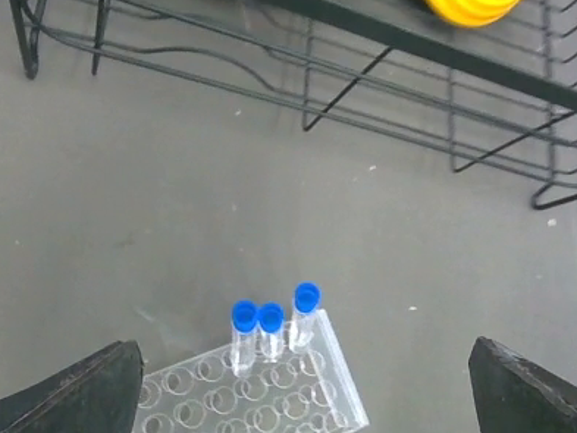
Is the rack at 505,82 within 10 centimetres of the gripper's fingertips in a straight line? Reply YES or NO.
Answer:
NO
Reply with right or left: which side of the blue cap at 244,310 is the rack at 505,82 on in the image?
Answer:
Right
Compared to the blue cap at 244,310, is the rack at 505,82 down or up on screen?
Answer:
Up
